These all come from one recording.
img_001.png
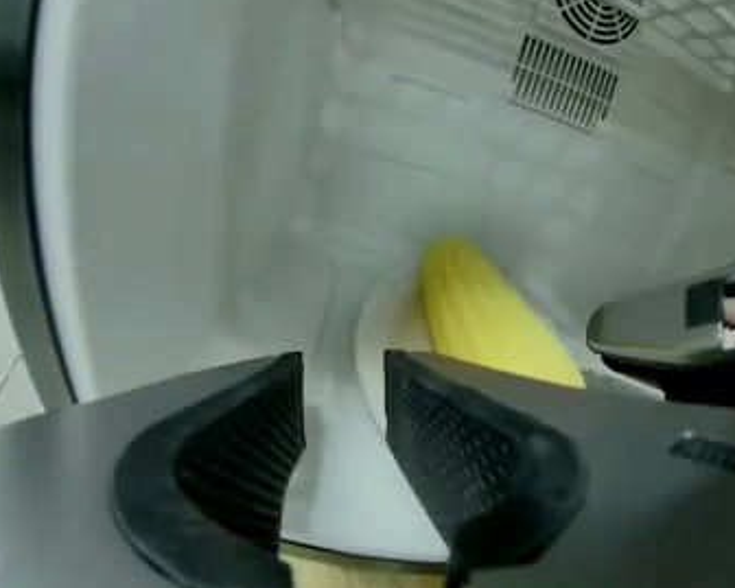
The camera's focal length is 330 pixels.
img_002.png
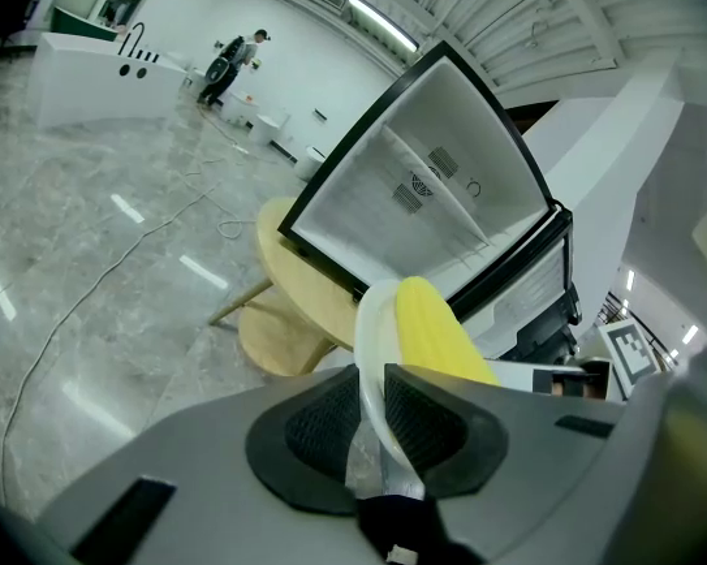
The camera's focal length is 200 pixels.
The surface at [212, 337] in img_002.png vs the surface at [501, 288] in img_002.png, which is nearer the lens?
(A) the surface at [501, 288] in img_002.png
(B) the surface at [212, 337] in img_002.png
A
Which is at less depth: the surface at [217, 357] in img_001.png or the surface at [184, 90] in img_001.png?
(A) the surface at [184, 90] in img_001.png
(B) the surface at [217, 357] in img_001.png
A
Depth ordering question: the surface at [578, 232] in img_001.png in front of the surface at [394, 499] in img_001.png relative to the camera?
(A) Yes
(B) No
B
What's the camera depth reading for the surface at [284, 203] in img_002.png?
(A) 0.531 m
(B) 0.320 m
A
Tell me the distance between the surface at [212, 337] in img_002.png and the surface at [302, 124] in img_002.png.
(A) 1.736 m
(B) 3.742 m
B
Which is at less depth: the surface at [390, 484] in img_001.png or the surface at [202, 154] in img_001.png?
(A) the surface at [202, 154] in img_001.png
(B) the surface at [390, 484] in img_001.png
A
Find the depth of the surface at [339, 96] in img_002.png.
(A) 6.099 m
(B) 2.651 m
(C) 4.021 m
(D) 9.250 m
B
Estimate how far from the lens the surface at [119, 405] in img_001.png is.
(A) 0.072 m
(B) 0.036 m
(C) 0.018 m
A
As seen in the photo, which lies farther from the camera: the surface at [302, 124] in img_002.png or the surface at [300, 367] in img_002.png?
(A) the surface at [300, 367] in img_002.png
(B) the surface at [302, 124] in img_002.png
B
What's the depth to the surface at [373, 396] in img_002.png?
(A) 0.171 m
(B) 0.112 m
B
